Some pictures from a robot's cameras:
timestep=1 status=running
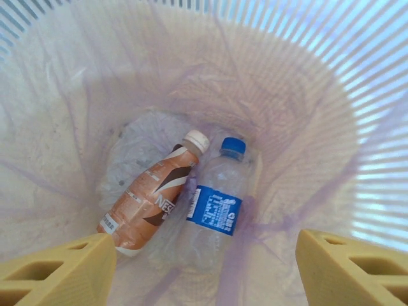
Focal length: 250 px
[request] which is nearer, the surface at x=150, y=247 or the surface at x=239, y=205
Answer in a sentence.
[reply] The nearer one is the surface at x=239, y=205.
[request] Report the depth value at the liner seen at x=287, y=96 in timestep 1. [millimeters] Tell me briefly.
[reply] Depth: 202 millimeters.
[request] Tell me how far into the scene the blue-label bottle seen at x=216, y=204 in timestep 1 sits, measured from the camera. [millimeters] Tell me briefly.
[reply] Approximately 271 millimeters.
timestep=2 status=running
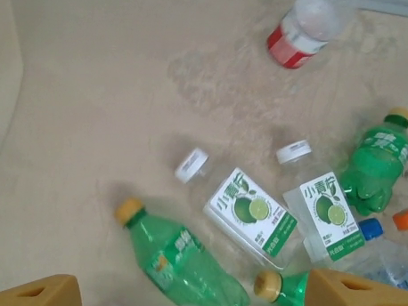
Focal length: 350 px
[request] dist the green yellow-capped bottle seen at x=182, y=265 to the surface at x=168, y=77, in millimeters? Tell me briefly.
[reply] Looks like 230 millimeters.
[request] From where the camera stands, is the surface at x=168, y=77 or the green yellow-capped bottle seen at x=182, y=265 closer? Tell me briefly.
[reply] Closer: the green yellow-capped bottle seen at x=182, y=265
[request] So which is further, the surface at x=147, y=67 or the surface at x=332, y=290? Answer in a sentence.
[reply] The surface at x=147, y=67 is more distant.
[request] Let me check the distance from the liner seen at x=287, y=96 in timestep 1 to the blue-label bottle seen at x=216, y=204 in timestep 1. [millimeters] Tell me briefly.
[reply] Roughly 135 millimeters in a straight line.
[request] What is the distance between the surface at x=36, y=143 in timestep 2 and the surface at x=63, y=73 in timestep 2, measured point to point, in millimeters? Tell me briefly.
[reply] roughly 89 millimeters
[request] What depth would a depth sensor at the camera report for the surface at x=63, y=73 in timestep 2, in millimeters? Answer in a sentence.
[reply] I'd say 394 millimeters.
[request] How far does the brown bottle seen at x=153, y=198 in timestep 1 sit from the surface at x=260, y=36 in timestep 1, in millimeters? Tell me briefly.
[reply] approx 193 millimeters
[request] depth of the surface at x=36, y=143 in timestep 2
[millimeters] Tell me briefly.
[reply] 364 millimeters.
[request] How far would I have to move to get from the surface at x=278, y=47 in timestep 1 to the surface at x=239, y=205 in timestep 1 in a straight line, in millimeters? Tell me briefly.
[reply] Roughly 172 millimeters.
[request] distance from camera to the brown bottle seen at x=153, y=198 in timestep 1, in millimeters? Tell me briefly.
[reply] Close to 275 millimeters.
